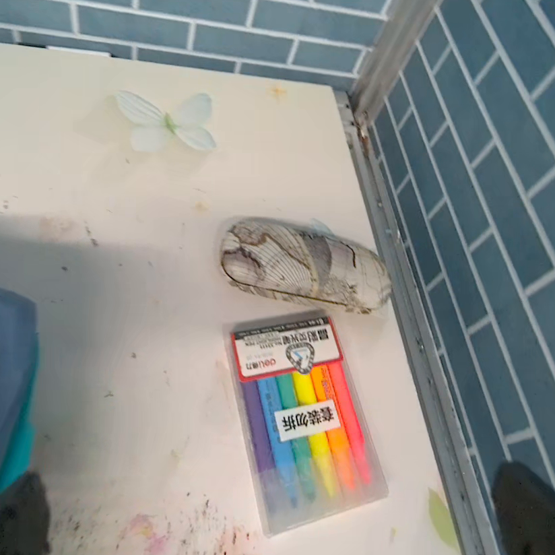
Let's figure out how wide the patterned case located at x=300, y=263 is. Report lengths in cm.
6.9 cm
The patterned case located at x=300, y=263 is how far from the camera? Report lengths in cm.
39.9 cm or so.
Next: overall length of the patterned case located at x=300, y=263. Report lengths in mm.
Around 162 mm, longest side.
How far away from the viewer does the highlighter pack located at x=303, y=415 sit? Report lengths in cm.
Roughly 35.6 cm from the viewpoint.
